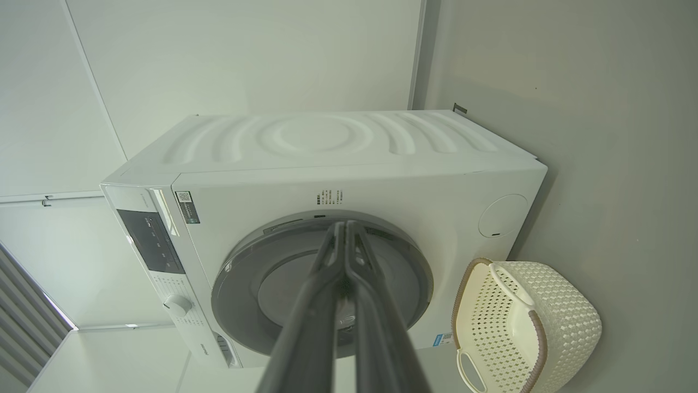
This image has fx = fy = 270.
**Which one is deeper in the image, point (140, 286) or point (603, 374)?**
Point (140, 286).

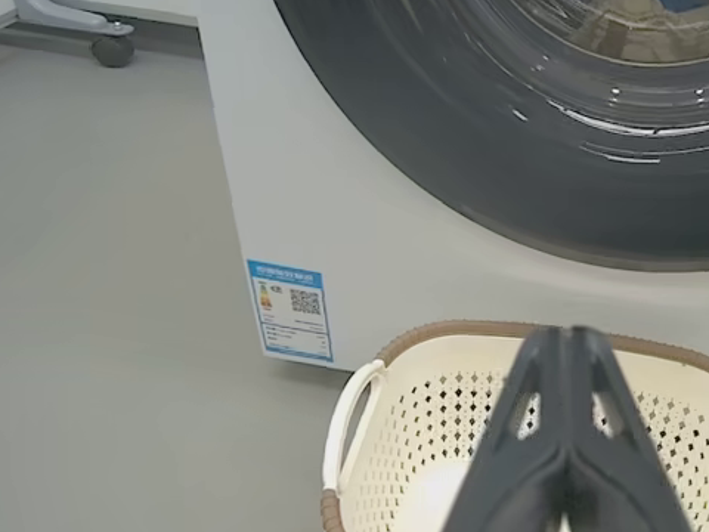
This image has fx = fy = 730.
**Which one is deeper in the image, point (656, 155) or point (368, 222)?**
Point (368, 222).

